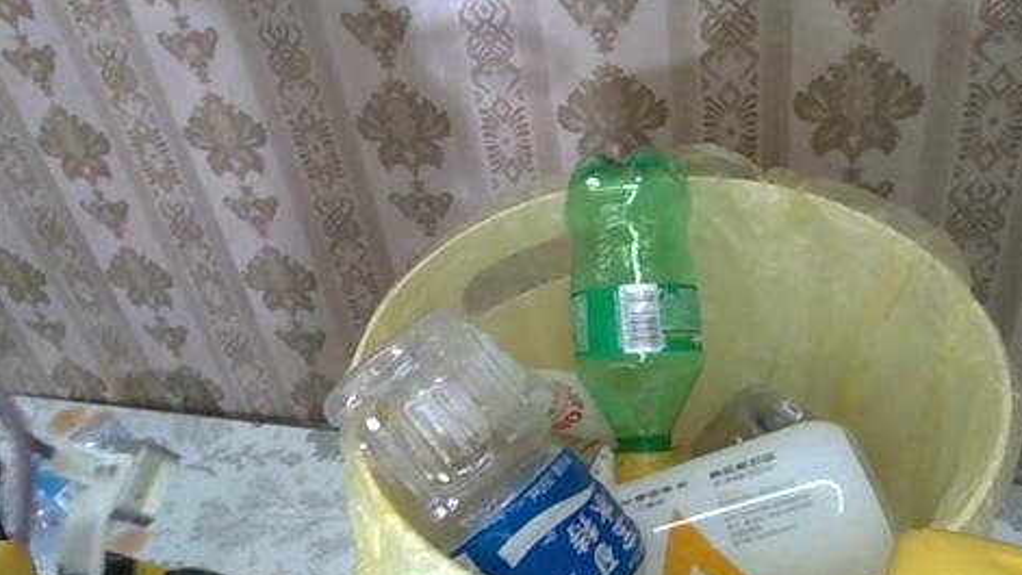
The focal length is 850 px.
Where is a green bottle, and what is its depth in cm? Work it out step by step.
Location: (636, 326)
Edges: (574, 318), (697, 310)
Span in the image = √((697 - 574)² + (318 - 310)²) = 123 px
True span ≈ 5.7 cm
Distance from the camera = focal length × true span / span in the image = 850 × 5.7 / 123 = 39.4 cm
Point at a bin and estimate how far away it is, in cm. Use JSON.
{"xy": [829, 309], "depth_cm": 42.9}
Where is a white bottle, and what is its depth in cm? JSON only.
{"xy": [767, 521], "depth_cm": 32.0}
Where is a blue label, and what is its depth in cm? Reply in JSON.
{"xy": [565, 539], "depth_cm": 28.9}
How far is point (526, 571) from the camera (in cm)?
28.6
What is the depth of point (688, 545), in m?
0.327
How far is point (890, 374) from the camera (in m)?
0.393
